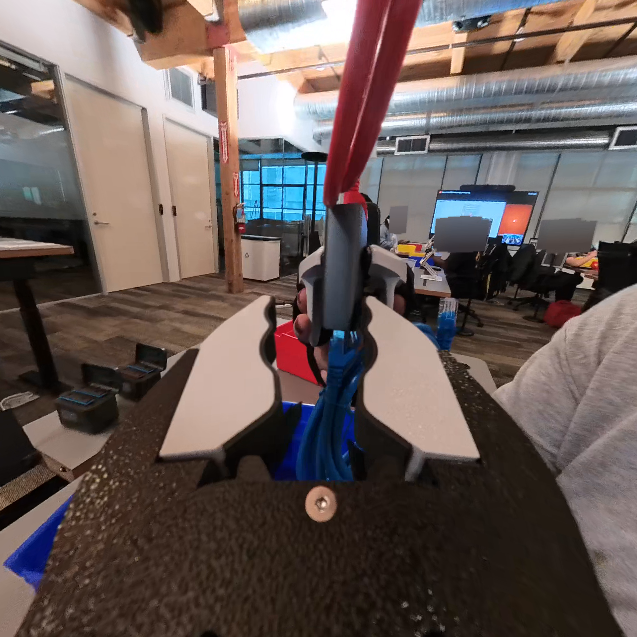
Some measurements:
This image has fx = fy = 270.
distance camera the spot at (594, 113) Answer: 3.78 m.
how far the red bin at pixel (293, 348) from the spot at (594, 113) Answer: 5.87 m.
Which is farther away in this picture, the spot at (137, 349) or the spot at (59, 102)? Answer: The spot at (59, 102).
